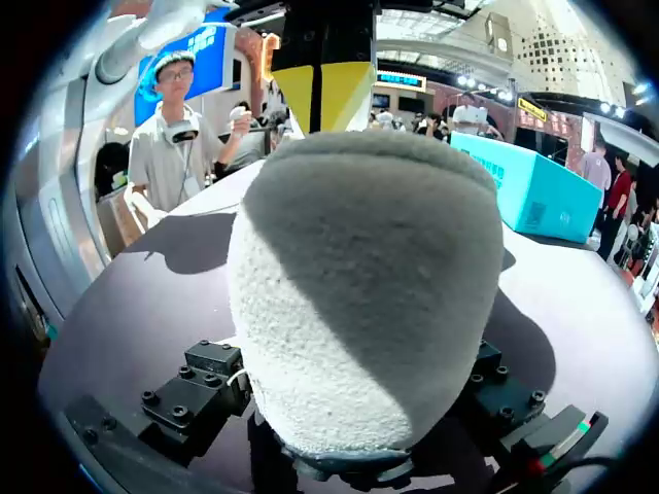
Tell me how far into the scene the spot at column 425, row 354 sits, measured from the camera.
It's roughly 0.04 m from the lens.
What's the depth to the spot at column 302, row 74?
Estimated at 0.06 m.
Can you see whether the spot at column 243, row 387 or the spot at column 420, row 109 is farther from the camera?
The spot at column 420, row 109.
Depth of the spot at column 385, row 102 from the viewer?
The camera is 4.47 m from the spot at column 385, row 102.
